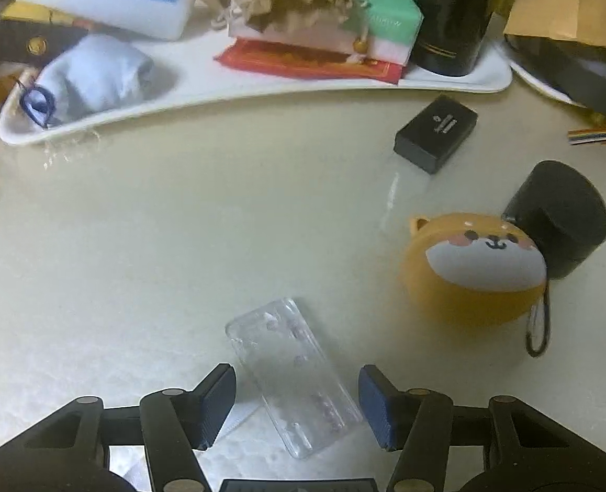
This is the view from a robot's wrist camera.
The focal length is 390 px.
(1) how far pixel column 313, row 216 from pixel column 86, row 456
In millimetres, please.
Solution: 166 millimetres.
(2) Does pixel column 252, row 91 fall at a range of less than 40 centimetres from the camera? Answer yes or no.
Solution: Yes.
